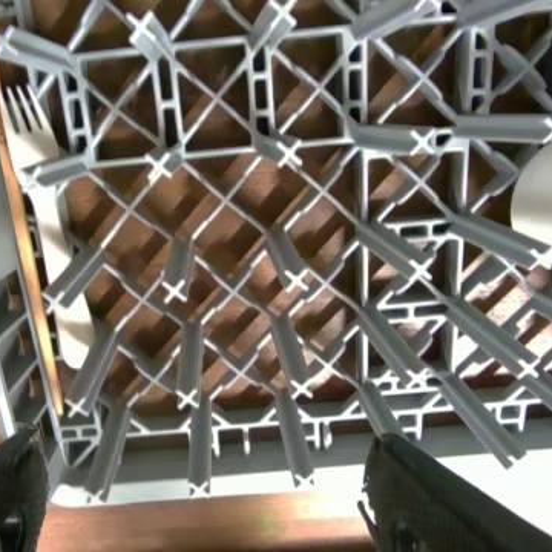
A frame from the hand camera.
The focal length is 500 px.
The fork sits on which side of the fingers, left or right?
Left
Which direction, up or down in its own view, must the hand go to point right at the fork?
Up
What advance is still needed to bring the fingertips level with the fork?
19.0cm
